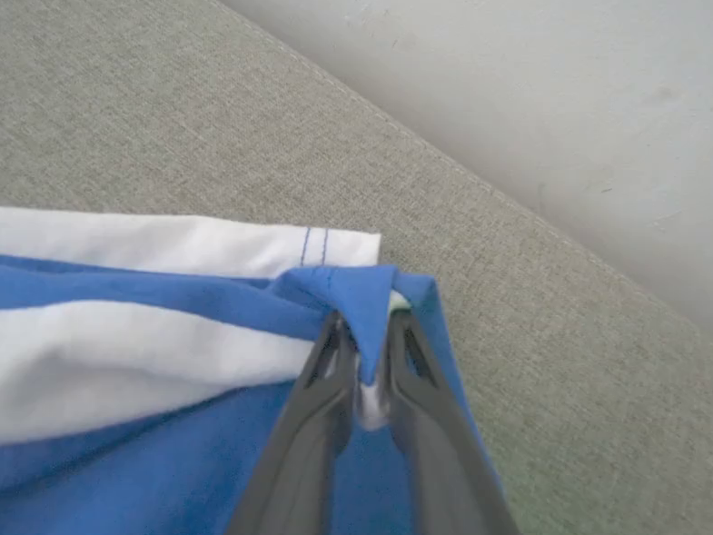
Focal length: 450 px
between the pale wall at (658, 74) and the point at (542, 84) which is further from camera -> the point at (542, 84)
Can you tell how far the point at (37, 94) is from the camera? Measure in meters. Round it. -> 0.16 meters
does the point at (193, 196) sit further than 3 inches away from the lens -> yes
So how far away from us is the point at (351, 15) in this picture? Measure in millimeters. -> 231 millimeters
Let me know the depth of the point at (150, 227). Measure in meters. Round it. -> 0.14 meters
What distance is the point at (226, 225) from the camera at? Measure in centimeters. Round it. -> 15 centimeters
